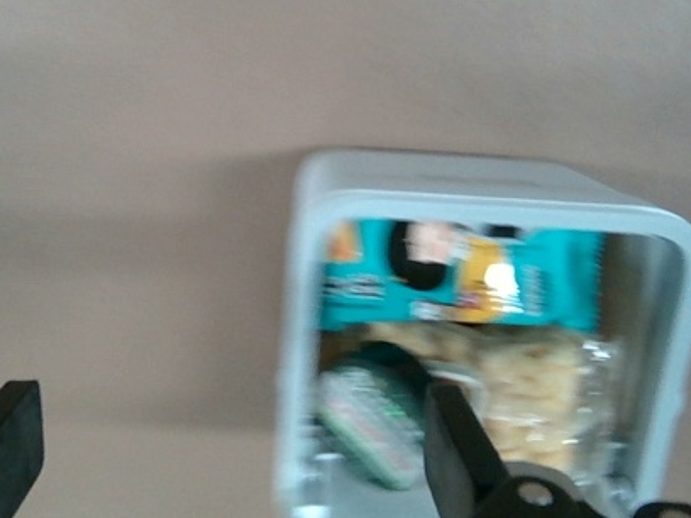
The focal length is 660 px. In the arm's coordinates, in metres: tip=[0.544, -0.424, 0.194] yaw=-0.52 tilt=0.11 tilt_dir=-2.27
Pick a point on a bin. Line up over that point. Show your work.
Bin: at (312, 342)
Spot straight below the gripper: (262, 224)
Offset right in the picture: about 0.022 m
Offset up in the picture: about -0.015 m
Picture right, in the arm's axes = (cos(yaw), sin(yaw)) = (cos(-0.52), sin(-0.52)) = (0.868, -0.497)
Picture up, in the arm's axes = (-sin(yaw), cos(yaw)) = (0.497, 0.868)
Move = offset right * picture right + offset up * picture up = 0.022 * (0.868, -0.497) + (-0.015) * (0.497, 0.868) = (0.012, -0.024) m
Goal = tip + move = (0.544, -0.424) + (0.012, -0.024) = (0.556, -0.448) m
Length of the move = sqrt(0.012^2 + (-0.024)^2) = 0.027 m
Lined up to begin with (within 0.02 m)? 0.027 >= 0.02, so no
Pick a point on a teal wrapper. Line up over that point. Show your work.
Teal wrapper: at (459, 275)
Spot straight below the gripper: (262, 224)
Offset right in the picture: about 0.078 m
Offset up in the picture: about 0.009 m, ignoring height (the point only appears below the landing spot because of the viewpoint)
Picture right, in the arm's axes = (cos(yaw), sin(yaw)) = (cos(-0.52), sin(-0.52)) = (0.868, -0.497)
Picture up, in the arm's axes = (-sin(yaw), cos(yaw)) = (0.497, 0.868)
Move = offset right * picture right + offset up * picture up = 0.078 * (0.868, -0.497) + 0.009 * (0.497, 0.868) = (0.072, -0.031) m
Goal = tip + move = (0.544, -0.424) + (0.072, -0.031) = (0.616, -0.455) m
Length of the move = sqrt(0.072^2 + (-0.031)^2) = 0.078 m
Lined up to begin with (within 0.02 m)? 0.078 >= 0.02, so no
